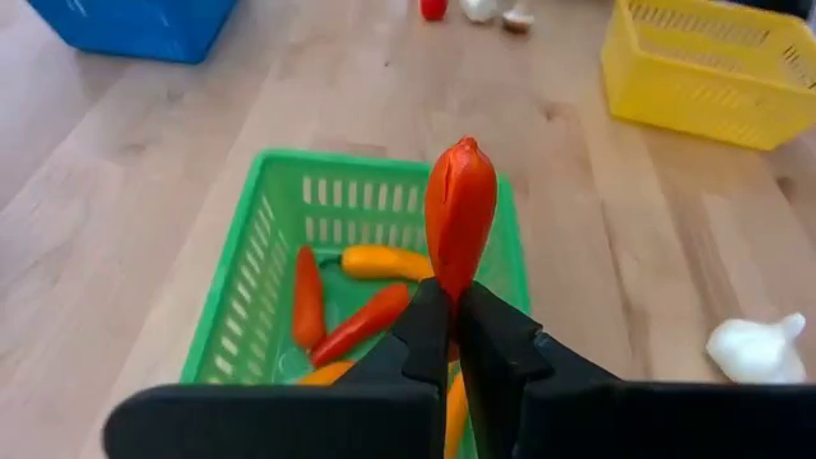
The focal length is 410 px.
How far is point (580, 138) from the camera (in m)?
0.299
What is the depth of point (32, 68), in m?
0.273
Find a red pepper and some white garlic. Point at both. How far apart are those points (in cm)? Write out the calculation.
Red pepper: pixel (372, 319), depth: about 18.7 cm
White garlic: pixel (752, 351), depth: about 18.8 cm
Offset in the image plane: about 17.5 cm
Depth offset = 18.8 - 18.7 = 0.1 cm
Total distance = sqrt(offset in the image plane^2 + depth offset^2) = sqrt(17.5^2 + 0.1^2) = 17.5 cm
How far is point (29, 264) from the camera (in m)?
0.195
